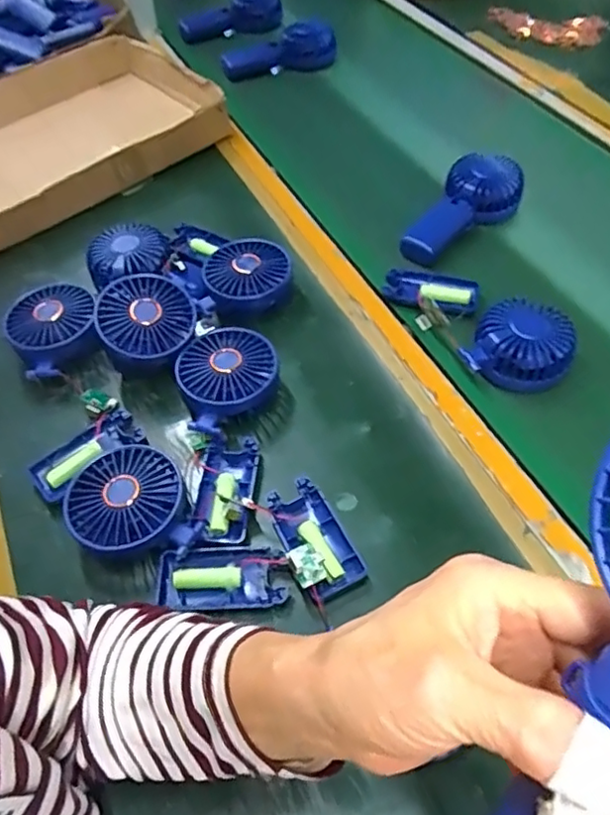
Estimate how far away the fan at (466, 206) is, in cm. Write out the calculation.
Edges: (504, 155), (425, 267)
Real span ≈ 15.3 cm
Span in the image = √((504 − 425)² + (267 − 155)²) = 137 px
Focal length ≈ 600 px
Distance = focal length × real span / span in the image = 600 × 15.3 / 137 = 67.0 cm
